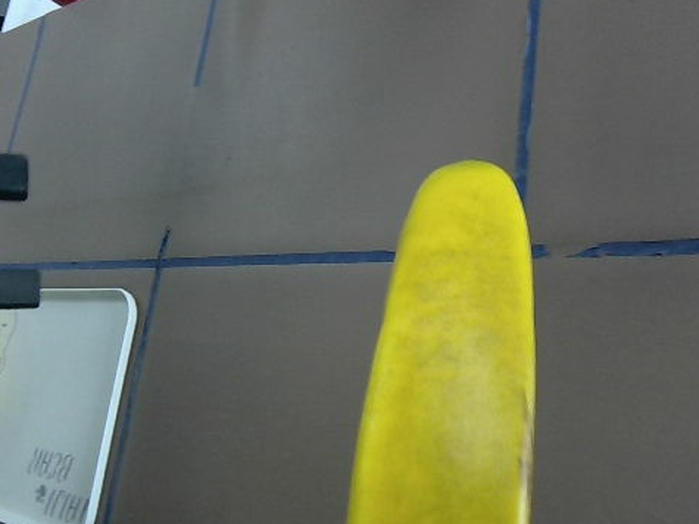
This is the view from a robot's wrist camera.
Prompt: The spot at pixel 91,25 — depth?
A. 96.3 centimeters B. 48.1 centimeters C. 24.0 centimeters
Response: A

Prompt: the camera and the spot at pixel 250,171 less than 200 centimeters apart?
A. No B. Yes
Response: B

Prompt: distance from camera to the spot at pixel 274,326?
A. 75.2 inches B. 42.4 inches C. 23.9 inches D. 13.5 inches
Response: C

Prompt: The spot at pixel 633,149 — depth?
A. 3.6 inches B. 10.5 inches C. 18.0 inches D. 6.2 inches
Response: C

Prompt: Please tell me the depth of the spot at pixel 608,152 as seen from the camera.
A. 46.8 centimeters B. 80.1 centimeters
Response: A

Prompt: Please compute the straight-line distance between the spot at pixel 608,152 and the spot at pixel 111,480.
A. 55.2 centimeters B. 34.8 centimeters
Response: A

